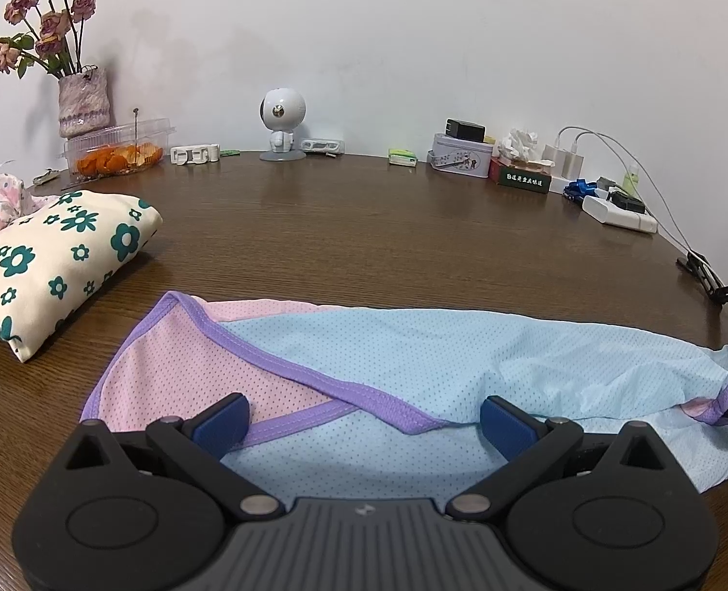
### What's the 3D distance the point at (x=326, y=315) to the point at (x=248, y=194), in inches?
approx 11.0 in

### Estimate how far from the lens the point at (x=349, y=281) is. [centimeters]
It's about 26.1 cm away.

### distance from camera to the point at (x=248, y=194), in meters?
It's about 0.419 m away.

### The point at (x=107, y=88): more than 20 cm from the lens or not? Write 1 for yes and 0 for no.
1

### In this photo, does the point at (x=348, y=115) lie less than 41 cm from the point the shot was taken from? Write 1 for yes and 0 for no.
0

